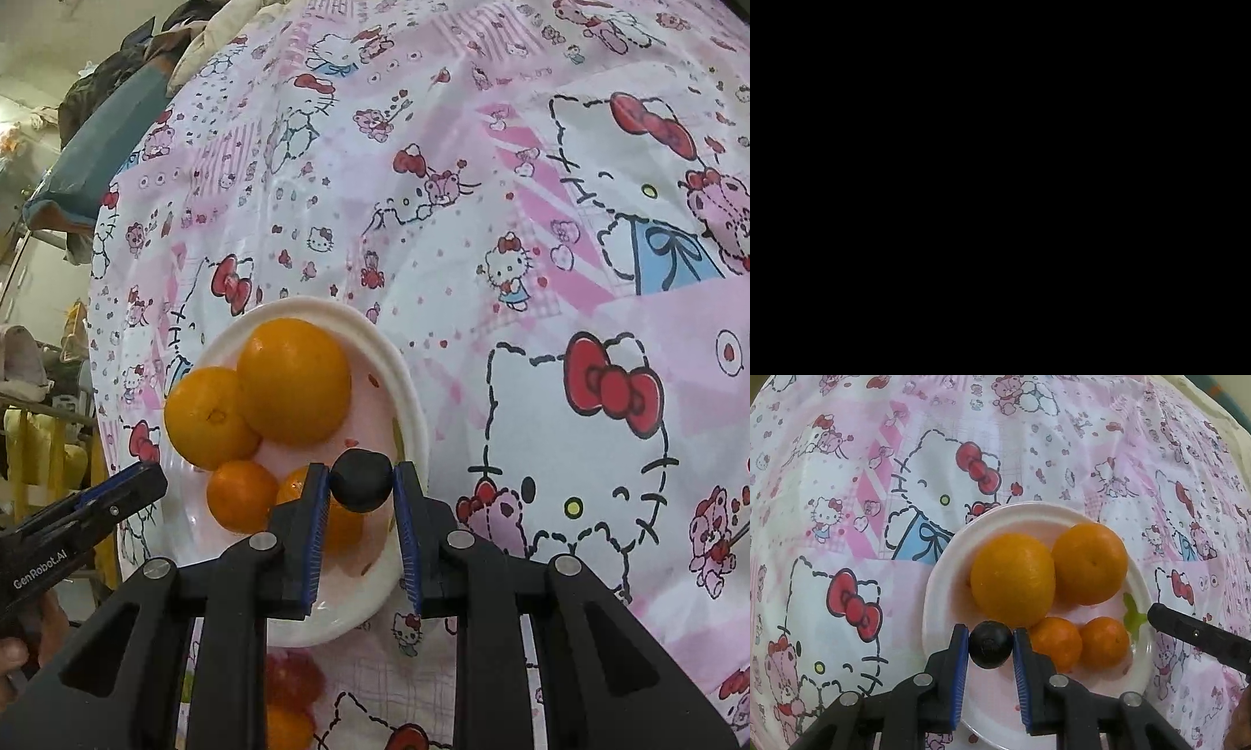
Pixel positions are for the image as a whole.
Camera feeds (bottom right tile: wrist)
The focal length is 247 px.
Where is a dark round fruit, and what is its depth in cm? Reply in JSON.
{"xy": [990, 644], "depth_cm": 11.3}
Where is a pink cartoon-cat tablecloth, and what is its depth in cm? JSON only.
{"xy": [848, 524], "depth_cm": 15.2}
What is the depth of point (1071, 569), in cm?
16.6
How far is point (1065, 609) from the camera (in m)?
0.194
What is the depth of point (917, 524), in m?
0.173
